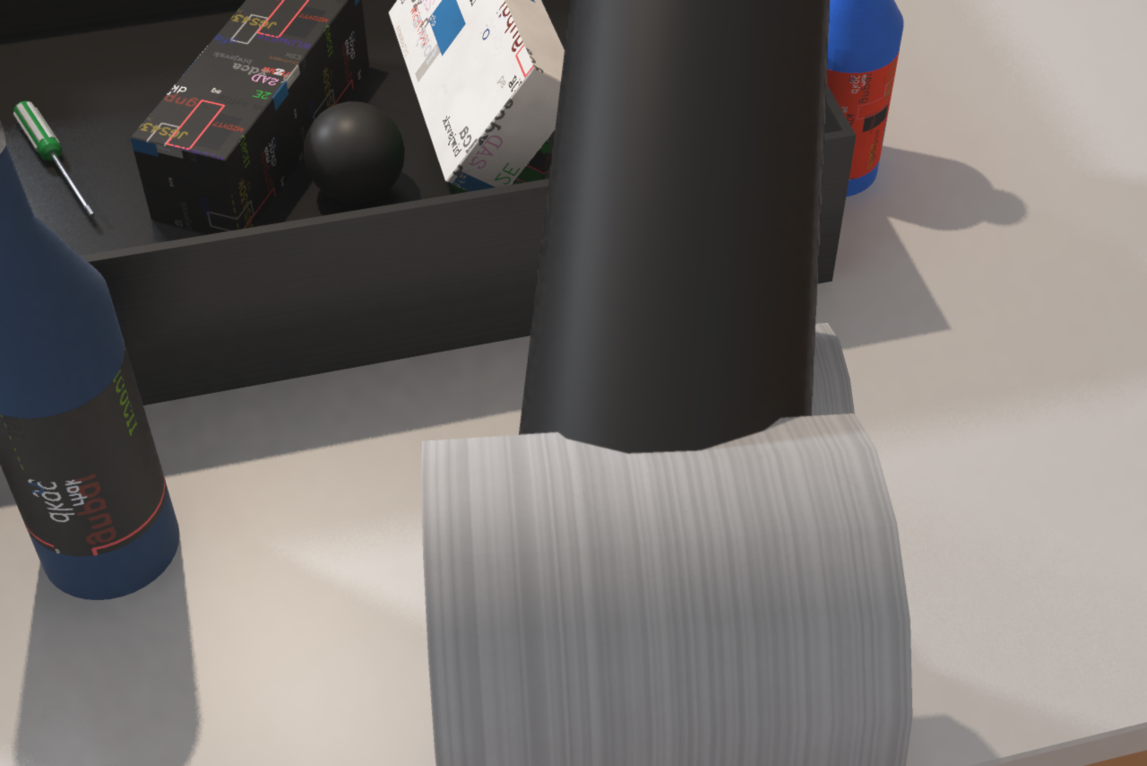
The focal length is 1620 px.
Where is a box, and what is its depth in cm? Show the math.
Pixel: (247, 111)
Opposite edges: (193, 64), (303, 143)
Size in pixels = √((303 - 193)² + (143 - 64)²) = 135 px
Real size ≈ 8.8 cm
Depth = focal length × real size / size in pixels = 1620 × 8.8 / 135 = 105.6 cm
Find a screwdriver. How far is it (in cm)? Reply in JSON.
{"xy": [45, 143], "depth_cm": 111.0}
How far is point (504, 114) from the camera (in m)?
0.941
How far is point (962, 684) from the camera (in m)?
0.842
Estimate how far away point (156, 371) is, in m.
0.955
